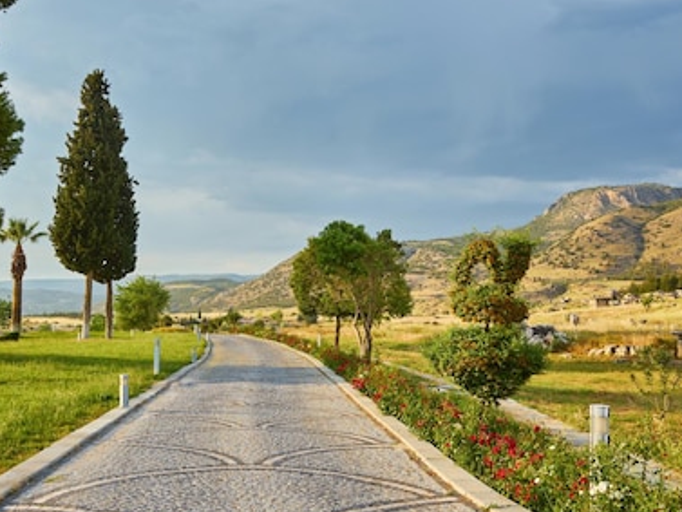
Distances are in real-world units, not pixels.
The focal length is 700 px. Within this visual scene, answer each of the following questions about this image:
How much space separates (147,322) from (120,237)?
23.8 m

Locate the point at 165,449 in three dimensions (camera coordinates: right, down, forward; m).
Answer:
(-2.45, 2.69, 9.68)

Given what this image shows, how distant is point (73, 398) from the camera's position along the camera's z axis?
46.2ft

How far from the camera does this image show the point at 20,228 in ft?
184

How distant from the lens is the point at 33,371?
19.9 metres

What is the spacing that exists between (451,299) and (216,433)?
466 centimetres

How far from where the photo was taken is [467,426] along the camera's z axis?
1029cm

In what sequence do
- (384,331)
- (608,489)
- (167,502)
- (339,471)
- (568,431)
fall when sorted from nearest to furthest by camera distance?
(608,489), (167,502), (339,471), (568,431), (384,331)

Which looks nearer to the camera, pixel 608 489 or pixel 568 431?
pixel 608 489

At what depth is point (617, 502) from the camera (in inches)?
221

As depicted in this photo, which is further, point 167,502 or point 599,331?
point 599,331

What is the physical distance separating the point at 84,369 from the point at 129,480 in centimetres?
1453

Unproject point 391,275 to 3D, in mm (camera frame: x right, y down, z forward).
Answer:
(1906, 766, 27247)

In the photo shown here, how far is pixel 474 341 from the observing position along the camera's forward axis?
465 inches

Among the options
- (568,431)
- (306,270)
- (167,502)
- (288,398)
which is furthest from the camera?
(306,270)

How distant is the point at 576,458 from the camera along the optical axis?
7780 mm

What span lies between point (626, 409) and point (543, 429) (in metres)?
5.16

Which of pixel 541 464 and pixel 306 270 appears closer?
pixel 541 464

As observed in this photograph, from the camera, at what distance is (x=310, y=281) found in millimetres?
35379

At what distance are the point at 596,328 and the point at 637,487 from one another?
112 feet

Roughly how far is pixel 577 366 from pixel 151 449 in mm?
21465

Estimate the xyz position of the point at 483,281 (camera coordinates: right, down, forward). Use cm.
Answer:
(251, 45, 1272)

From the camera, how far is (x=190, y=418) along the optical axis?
12.7 metres
